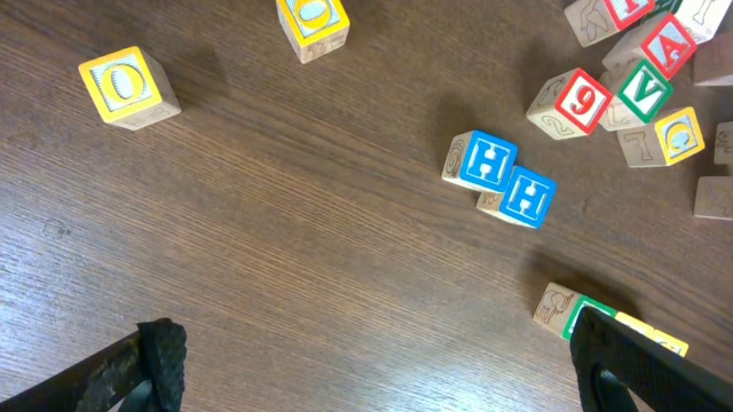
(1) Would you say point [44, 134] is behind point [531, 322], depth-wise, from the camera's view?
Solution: nope
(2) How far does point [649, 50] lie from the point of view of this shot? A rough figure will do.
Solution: It's about 9 in away.
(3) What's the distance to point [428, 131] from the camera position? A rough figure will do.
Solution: Somewhere near 10 in.
